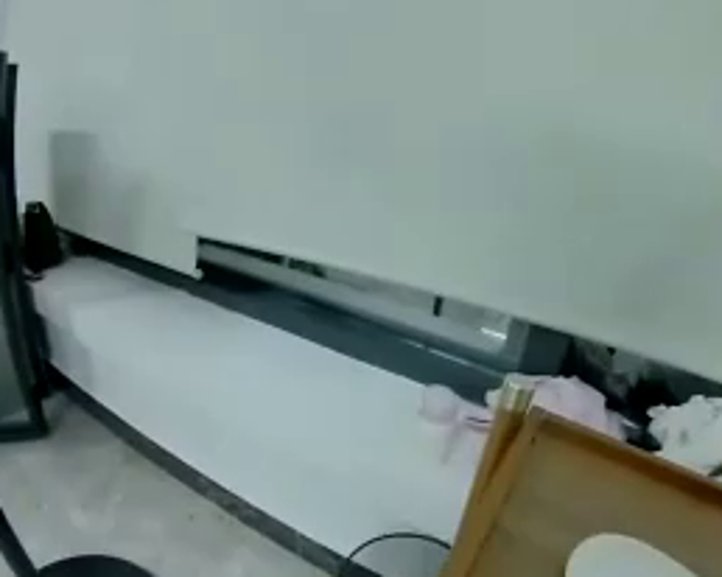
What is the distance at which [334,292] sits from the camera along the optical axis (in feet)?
3.797

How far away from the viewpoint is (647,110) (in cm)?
51.5

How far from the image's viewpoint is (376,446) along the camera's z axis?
2.393 ft

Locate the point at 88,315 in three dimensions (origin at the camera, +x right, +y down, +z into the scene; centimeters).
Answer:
(-78.4, 4.4, 117.9)

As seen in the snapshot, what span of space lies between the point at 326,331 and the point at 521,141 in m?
0.621

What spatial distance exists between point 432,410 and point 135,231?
0.993 meters

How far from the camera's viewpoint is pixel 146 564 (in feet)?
2.693

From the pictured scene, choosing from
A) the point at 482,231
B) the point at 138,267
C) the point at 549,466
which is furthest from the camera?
the point at 138,267

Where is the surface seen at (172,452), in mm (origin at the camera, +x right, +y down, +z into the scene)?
(-501, 394, 1028)

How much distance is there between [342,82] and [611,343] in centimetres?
64.1

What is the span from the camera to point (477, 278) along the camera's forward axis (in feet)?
2.306

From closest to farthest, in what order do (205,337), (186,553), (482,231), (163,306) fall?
1. (482,231)
2. (186,553)
3. (205,337)
4. (163,306)

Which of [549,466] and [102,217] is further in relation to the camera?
[102,217]

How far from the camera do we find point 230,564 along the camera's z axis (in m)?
0.832

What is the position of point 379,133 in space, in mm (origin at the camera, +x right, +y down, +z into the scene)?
(25, -265, 734)

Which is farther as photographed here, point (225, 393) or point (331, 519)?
point (225, 393)

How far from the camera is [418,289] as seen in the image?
0.763m

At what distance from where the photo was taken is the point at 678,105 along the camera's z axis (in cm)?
49.0

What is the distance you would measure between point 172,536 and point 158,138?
37.05 inches

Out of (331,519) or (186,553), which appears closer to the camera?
(331,519)

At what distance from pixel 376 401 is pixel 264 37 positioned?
74.6 cm

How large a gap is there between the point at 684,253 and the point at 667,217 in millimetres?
62

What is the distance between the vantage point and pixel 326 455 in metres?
0.723
